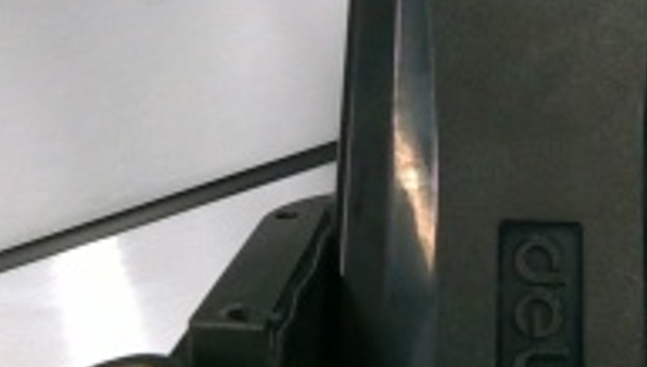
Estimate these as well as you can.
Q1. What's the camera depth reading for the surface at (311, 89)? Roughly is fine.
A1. 13 centimetres

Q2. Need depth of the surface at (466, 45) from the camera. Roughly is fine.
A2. 8 centimetres

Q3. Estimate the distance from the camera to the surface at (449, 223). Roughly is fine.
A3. 8 centimetres

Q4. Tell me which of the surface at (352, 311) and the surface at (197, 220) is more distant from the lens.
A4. the surface at (197, 220)

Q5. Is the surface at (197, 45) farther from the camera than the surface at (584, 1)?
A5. yes

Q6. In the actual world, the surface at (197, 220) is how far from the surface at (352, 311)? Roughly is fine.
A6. 5 centimetres

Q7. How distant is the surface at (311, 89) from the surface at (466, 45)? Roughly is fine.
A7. 5 centimetres

